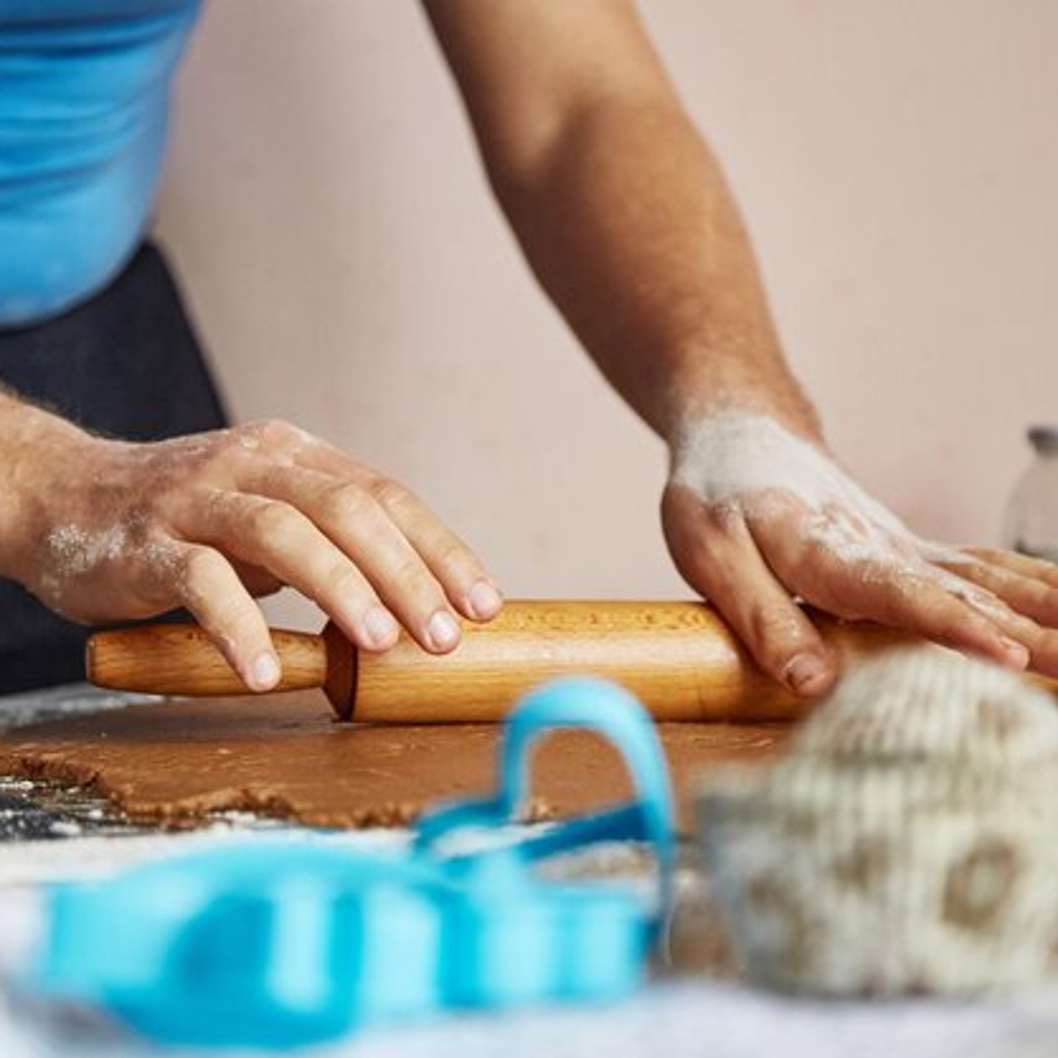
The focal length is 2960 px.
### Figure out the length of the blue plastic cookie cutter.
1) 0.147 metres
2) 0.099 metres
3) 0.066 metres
1

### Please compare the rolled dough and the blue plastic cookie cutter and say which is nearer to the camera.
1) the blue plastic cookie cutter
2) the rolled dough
1

